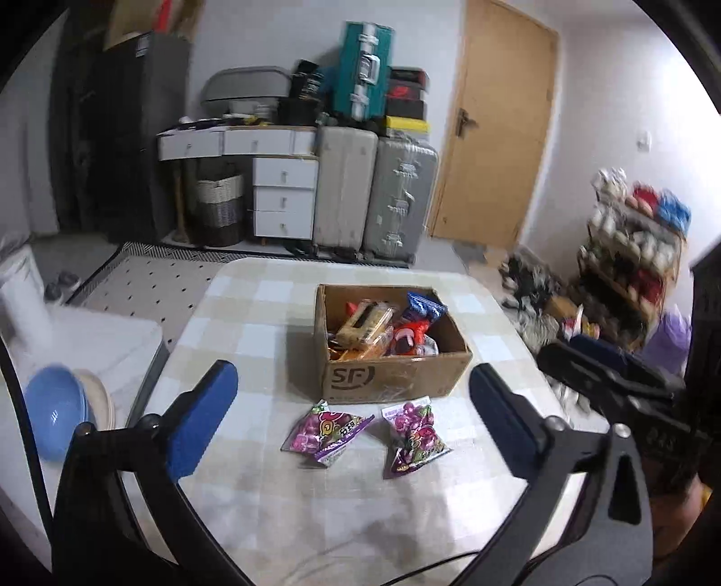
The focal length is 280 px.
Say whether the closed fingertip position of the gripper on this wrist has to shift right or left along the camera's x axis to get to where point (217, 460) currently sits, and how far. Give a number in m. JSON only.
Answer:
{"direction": "left", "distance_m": 0.174}

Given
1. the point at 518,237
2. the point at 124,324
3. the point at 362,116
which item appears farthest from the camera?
the point at 518,237

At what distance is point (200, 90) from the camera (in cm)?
131.2

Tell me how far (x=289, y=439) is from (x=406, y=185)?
1.396 metres

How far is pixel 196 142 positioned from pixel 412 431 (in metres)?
1.564

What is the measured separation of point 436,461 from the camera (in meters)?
0.320

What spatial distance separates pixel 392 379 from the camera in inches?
14.67

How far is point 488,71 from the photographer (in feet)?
4.795

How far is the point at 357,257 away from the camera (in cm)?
165.6

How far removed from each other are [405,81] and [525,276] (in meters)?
1.468

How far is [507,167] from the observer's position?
187.7cm

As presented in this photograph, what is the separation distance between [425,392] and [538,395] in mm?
247

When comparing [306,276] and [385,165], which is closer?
[306,276]

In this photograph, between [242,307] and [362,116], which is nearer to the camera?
[242,307]

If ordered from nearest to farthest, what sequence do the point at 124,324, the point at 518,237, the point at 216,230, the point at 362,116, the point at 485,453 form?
the point at 485,453
the point at 124,324
the point at 362,116
the point at 216,230
the point at 518,237

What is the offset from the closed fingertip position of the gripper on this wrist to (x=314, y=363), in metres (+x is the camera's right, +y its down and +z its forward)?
(-0.068, 0.097, 0.308)

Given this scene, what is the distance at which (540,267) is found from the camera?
1755 millimetres

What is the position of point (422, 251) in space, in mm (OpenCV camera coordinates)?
(469, -223, 1917)

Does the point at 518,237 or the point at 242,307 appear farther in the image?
the point at 518,237

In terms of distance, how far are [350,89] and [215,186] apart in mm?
905

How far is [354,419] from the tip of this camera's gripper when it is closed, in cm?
25.0

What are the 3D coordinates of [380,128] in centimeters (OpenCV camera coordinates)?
(13.9, -86.8, 138.4)

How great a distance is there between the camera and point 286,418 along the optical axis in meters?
0.343

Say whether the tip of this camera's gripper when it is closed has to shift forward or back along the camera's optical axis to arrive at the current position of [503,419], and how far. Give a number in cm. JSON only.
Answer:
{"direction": "back", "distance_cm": 5.4}

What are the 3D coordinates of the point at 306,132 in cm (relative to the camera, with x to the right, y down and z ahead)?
(-25.9, -79.1, 129.5)

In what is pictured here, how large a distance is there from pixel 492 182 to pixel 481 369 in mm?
2288

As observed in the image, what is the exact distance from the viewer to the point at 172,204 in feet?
4.867
